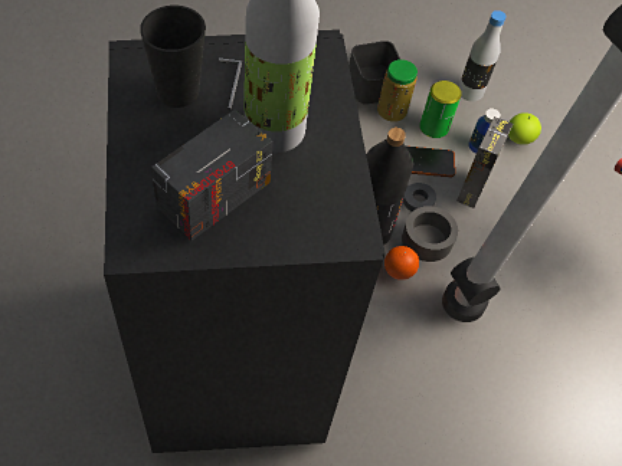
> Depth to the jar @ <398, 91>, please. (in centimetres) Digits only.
177
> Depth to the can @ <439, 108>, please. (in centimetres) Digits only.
176
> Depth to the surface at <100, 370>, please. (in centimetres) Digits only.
148
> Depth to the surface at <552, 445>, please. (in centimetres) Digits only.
149
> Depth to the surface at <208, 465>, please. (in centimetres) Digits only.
141
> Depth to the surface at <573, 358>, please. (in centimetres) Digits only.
158
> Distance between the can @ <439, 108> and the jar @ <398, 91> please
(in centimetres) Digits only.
10
